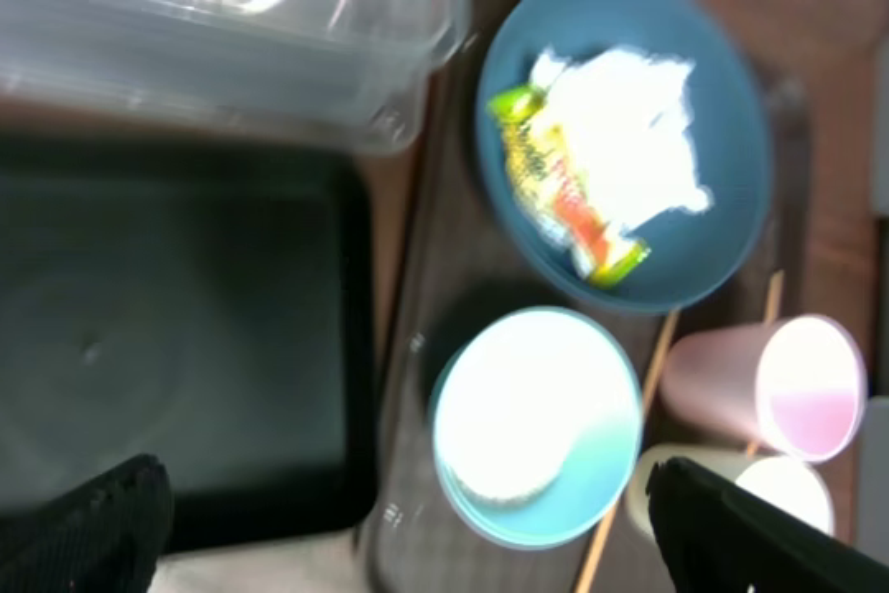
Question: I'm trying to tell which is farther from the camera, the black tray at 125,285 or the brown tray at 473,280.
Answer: brown tray

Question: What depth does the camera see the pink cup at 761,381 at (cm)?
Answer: 28

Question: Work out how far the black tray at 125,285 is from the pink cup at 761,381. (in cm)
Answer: 33

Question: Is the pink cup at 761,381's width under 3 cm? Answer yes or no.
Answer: no

